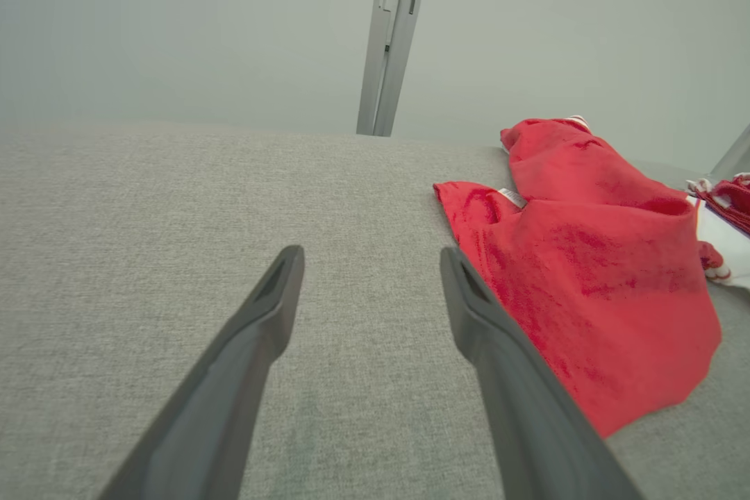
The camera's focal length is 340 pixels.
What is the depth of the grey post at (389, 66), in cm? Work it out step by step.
Real size ≈ 7.8 cm
Edge pixels: (364, 63), (405, 69)
Apparent size = √((405 − 364)² + (69 − 63)²) = 41 px
Distance from the camera = focal length × real size / apparent size = 340 × 7.8 / 41 = 64.7 cm
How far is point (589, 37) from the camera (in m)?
0.64
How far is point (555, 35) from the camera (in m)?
0.63
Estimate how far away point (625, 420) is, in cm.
15.1
